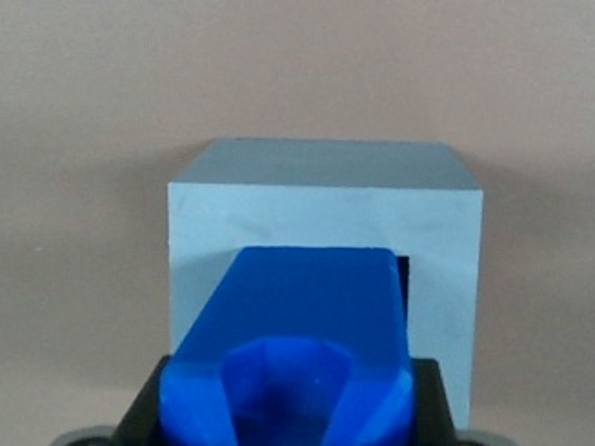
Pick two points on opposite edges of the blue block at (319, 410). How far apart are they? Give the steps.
Actual span ≈ 4.4 cm
Edges: (161, 410), (412, 410)
Apparent span = 412 - 161 = 251 px
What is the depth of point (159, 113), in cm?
27.5
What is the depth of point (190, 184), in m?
0.200
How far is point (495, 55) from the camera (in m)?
0.274
